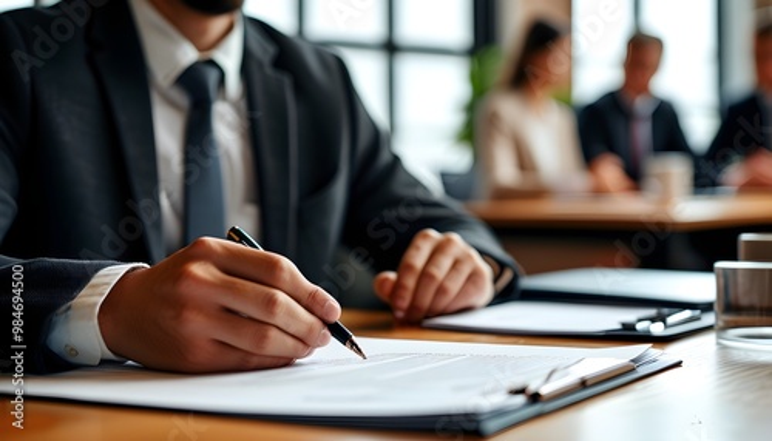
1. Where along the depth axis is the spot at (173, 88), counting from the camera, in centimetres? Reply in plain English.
Looks like 181cm.
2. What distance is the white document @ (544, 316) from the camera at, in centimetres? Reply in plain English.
It's about 160cm away.
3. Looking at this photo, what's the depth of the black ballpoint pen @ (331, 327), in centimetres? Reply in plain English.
131cm.
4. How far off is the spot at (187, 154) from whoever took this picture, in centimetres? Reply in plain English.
Depth: 179cm.
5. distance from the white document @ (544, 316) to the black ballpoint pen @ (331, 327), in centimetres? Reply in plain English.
Roughly 34cm.
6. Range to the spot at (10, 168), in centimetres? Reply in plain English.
168cm or so.
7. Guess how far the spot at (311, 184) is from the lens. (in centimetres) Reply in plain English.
Around 192cm.
